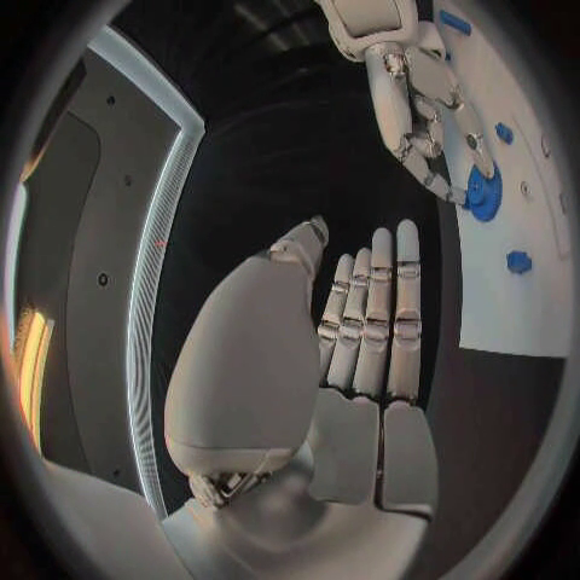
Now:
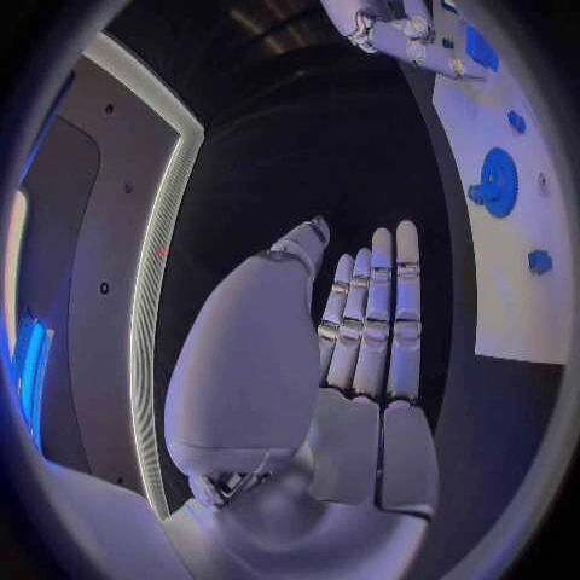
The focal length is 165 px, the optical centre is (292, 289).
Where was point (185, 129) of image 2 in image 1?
[186, 123]
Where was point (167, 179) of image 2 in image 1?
[166, 172]
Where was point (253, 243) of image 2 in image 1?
[252, 242]
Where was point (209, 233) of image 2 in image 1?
[208, 228]
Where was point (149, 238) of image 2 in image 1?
[148, 231]
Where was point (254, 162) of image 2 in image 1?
[254, 159]
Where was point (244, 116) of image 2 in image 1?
[245, 112]
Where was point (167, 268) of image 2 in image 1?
[165, 262]
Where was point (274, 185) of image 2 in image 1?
[274, 183]
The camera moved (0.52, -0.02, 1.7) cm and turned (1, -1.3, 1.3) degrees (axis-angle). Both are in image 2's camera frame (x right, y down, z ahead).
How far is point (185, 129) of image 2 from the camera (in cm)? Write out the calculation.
Match in image 1: (186, 123)
Lens distortion: too large to triangulate
Estimated depth ≈ 101.7 cm
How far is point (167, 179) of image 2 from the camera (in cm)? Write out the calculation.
Match in image 1: (166, 172)
Lens distortion: too large to triangulate
Estimated depth ≈ 98.7 cm
